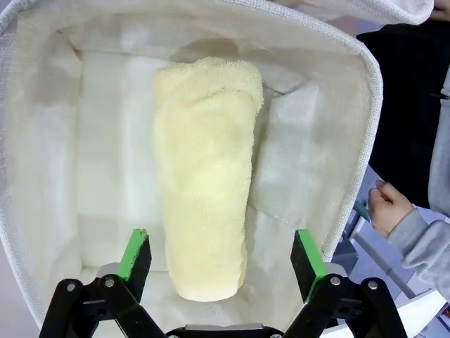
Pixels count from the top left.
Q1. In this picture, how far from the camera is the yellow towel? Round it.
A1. 6 inches

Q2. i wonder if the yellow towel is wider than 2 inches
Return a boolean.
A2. True

